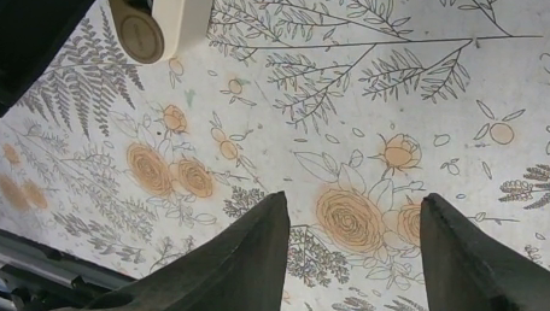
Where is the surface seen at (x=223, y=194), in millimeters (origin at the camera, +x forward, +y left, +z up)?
(317, 29, -23)

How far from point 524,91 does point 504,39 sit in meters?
0.02

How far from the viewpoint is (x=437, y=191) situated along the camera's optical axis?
0.22 metres

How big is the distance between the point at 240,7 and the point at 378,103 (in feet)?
0.25

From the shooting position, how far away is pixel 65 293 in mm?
536

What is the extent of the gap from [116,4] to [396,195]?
0.504 feet

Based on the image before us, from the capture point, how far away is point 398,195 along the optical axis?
238 mm

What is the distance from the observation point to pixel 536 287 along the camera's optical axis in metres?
0.07

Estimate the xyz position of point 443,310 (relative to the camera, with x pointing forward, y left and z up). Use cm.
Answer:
(10.4, -3.5, -3.2)

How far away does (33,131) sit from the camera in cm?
41.8

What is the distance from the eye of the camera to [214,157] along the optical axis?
0.30m

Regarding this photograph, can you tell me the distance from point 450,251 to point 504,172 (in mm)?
118

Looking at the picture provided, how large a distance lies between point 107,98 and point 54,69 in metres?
0.05

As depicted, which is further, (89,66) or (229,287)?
(89,66)

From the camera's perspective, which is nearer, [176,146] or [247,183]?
[247,183]

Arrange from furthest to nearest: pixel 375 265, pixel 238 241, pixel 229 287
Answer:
pixel 375 265
pixel 238 241
pixel 229 287

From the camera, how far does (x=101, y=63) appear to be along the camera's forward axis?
12.73 inches

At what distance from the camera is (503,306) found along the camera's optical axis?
0.07 m

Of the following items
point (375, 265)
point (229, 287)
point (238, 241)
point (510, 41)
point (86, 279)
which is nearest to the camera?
point (229, 287)

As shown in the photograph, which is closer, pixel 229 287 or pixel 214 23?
pixel 229 287

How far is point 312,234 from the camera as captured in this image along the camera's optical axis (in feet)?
0.94

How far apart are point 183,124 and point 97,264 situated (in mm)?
226

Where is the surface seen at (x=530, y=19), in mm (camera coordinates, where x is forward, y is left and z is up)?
(164, -86, 46)
